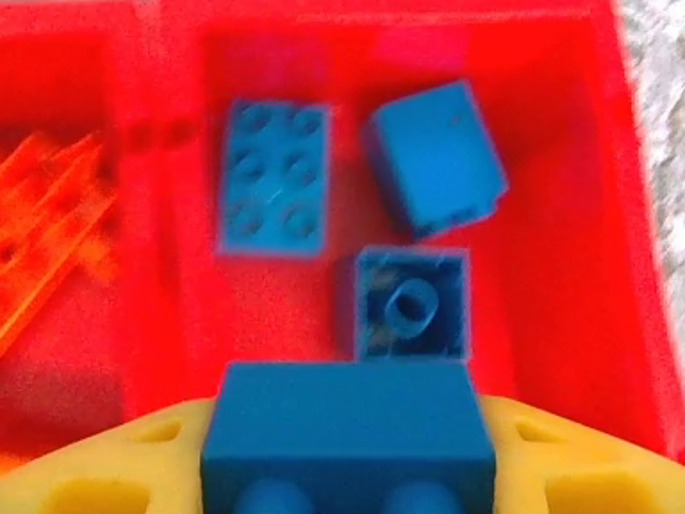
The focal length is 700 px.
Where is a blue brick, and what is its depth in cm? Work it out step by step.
Position in the image: (348, 455)
Opposite edges: (202, 483), (495, 483)
Span in pixels = 495 - 202 = 293 px
True span ≈ 2.9 cm
Distance = focal length · true span / span in pixels = 700 · 2.9 / 293 = 6.9 cm
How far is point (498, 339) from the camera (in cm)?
24.0
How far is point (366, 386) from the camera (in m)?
0.08
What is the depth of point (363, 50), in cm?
19.0
